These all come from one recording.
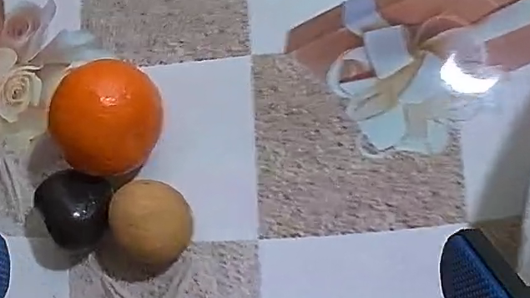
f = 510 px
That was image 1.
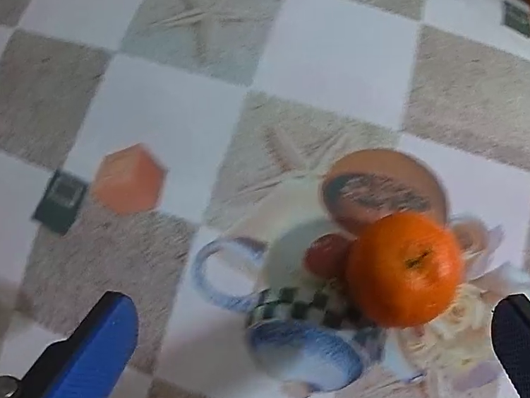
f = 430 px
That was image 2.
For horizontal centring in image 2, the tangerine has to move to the left.
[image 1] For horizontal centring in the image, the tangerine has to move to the right.
